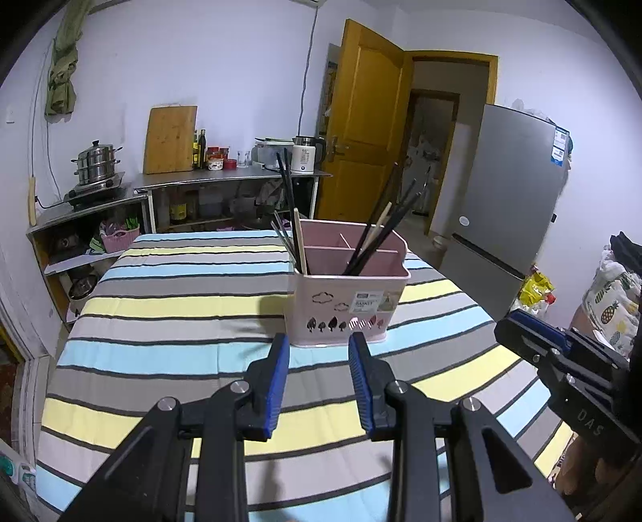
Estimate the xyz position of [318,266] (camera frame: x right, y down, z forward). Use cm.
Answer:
(0.2, -1.2, 31.2)

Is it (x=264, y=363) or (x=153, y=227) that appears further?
(x=153, y=227)

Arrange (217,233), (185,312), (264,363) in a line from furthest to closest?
(217,233) → (185,312) → (264,363)

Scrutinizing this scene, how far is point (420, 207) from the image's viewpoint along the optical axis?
3754 mm

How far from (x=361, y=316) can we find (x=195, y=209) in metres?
1.481

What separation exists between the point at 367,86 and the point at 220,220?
1.442 metres

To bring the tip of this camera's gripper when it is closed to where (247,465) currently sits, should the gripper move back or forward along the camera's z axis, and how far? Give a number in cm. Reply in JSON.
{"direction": "forward", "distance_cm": 4.4}

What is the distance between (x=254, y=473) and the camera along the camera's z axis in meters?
0.168

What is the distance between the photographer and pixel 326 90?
5.213 feet

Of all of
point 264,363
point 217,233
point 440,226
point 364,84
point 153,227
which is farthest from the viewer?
point 440,226

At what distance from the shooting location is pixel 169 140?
3.766 feet

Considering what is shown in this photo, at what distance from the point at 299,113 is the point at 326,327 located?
1848 mm

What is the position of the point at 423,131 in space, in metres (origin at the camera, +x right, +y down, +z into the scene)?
(1.710, -2.347, 3.235)

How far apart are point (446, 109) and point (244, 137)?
9.398ft

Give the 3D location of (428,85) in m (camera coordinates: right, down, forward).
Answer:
(1.488, -2.550, 2.313)

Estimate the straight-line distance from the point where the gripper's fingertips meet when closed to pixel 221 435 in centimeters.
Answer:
8.0

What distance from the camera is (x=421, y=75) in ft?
7.622

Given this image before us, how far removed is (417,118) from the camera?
303.3 cm

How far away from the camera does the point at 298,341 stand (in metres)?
0.318

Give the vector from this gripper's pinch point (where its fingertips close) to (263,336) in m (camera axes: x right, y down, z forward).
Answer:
(-0.072, 0.046, 0.190)

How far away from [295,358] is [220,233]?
44.6 centimetres

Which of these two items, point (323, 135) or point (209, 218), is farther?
point (323, 135)

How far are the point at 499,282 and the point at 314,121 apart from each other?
1737 millimetres

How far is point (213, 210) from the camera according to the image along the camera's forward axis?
1.502 meters

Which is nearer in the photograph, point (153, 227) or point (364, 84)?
point (153, 227)

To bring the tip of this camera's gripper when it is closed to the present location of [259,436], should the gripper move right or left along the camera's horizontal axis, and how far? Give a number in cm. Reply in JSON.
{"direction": "left", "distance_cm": 1.9}

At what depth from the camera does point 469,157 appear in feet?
7.524
